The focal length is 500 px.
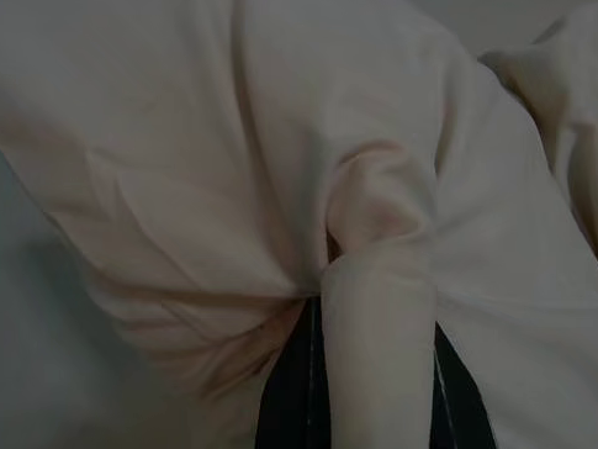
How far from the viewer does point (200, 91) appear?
0.12 metres

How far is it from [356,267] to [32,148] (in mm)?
83

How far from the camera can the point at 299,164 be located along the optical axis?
0.10 m

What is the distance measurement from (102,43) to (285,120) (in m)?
0.05

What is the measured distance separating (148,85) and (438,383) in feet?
0.30

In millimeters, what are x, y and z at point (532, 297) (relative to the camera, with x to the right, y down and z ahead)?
(62, 20, 131)

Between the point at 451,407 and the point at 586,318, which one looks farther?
the point at 586,318

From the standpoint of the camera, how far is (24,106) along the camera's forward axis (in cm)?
11.6

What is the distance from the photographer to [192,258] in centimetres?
11.0

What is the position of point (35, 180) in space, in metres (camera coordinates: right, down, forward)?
(-0.061, -0.010, 0.120)

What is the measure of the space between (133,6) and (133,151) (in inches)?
1.47

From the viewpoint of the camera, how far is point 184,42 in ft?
0.39

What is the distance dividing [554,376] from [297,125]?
0.285 ft

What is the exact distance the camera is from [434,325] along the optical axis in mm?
79

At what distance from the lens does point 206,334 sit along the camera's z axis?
0.391 feet

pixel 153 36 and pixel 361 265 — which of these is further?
pixel 153 36

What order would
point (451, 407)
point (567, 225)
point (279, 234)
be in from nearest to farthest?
point (451, 407), point (279, 234), point (567, 225)

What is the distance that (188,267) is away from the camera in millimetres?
111

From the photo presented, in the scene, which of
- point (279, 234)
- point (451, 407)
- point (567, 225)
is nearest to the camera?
point (451, 407)

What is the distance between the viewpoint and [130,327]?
0.403 ft

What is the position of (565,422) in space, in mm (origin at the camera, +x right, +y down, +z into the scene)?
(63, 47, 115)

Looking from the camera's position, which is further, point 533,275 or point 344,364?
point 533,275
